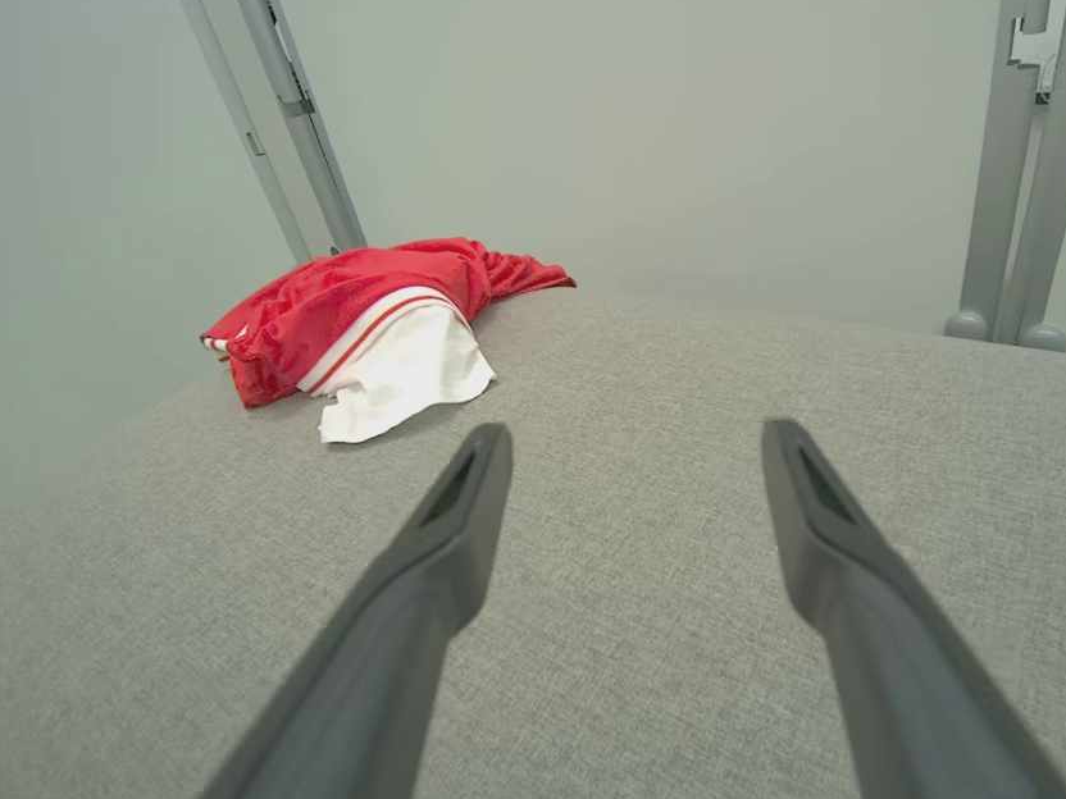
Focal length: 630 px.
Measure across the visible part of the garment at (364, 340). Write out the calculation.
Real span ≈ 28.6 cm
Edges: (237, 390), (558, 266)
Apparent span = √((558 − 237)² + (390 − 266)²) = 344 px
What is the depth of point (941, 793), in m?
0.056
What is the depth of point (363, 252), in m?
0.475
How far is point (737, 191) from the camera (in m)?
0.715
